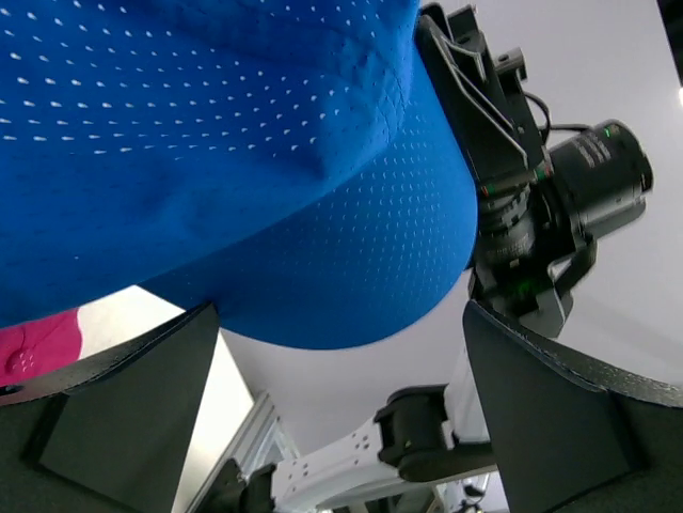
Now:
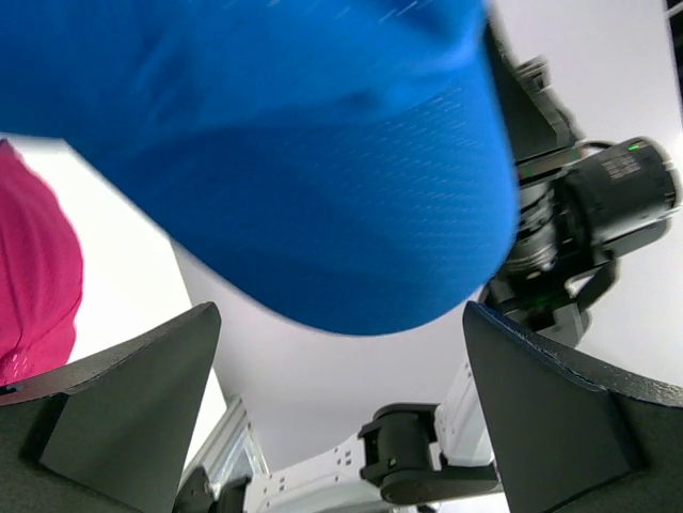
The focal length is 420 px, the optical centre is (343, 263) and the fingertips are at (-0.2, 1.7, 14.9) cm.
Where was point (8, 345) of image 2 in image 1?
[13, 345]
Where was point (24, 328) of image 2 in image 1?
[25, 330]
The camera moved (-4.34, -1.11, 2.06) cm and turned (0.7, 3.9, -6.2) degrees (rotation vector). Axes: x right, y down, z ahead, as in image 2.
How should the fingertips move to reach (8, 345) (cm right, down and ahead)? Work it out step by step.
Match in image 1: (13, 345)
Lens distortion: small
Without the rotation = (13, 345) rotated by (-0.7, -3.9, 6.2) degrees = (-45, 315)
Disparity in x = -45 - 8 = -53 px
Pixels from centre = -45 - 343 = -388 px
Depth = (focal length · move right - pixels from centre · move ahead) / disparity = (420 · (-4.34) - (-388) · 2.06) / (-53) = (-1822.8 - (-799.28)) / (-53) = -1023.52 / (-53) = 19.3 cm
Right of the camera ≈ -15.7 cm
Down from the camera ≈ 3.8 cm
From the fingertips = (right, down, depth) - fingertips = (-15.7, 3.8, 19.3) - (-0.2, 1.7, 14.9) = (-15.5, 2.1, 4.4) cm
Is that point where the fingertips would close? no
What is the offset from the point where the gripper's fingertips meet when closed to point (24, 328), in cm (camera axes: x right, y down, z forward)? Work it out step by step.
Match in image 1: (25, 330)
Lens distortion: small
Without the rotation = (25, 330) rotated by (-0.7, -3.9, 6.2) degrees = (-29, 301)
Disparity in x = -29 - 24 = -53 px
Pixels from centre = -29 - 343 = -372 px
Depth = (focal length · move right - pixels from centre · move ahead) / disparity = (420 · (-4.34) - (-372) · 2.06) / (-53) = (-1822.8 - (-766.32)) / (-53) = -1056.48 / (-53) = 19.9 cm
Right of the camera ≈ -15.4 cm
Down from the camera ≈ 3.1 cm
From the fingertips = (right, down, depth) - fingertips = (-15.4, 3.1, 19.9) - (-0.2, 1.7, 14.9) = (-15.2, 1.4, 5.0) cm
Is that point where the fingertips would close? no
